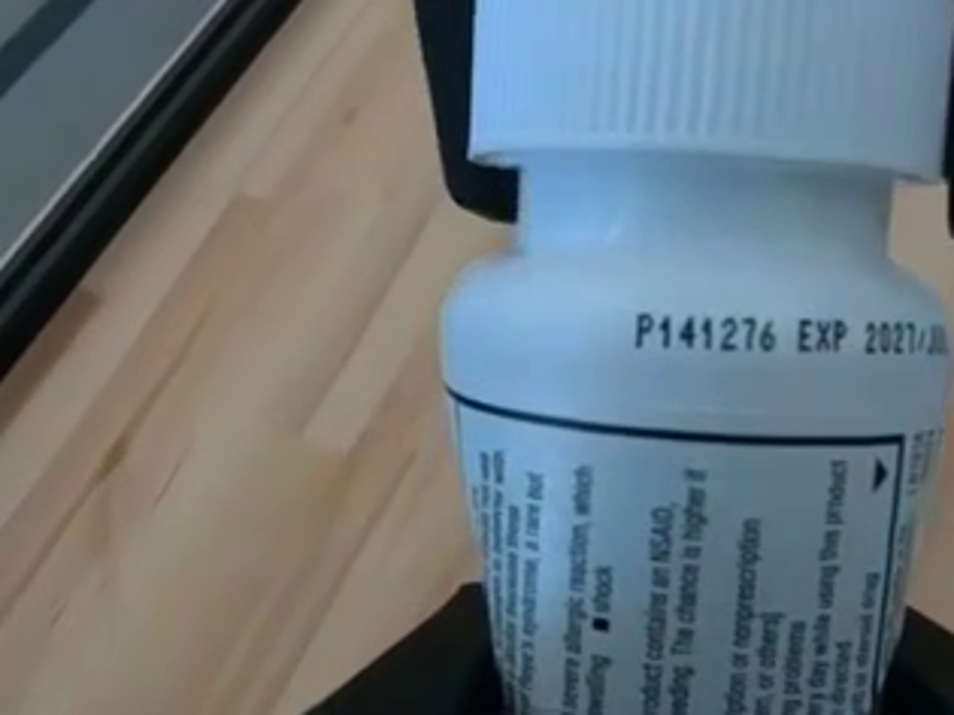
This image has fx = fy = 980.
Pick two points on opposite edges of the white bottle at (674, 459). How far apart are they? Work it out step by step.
Physical size ≈ 3.9 cm
Edge pixels: (461, 453), (930, 467)
Size in pixels = √((930 - 461)² + (467 - 453)²) = 469 px
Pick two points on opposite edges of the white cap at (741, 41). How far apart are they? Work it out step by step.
Physical size ≈ 3.8 cm
Edge pixels: (477, 32), (952, 49)
Size in pixels = √((952 - 477)² + (49 - 32)²) = 475 px
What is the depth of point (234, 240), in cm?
46.3
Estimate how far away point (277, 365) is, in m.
0.435
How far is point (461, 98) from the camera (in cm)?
9.8
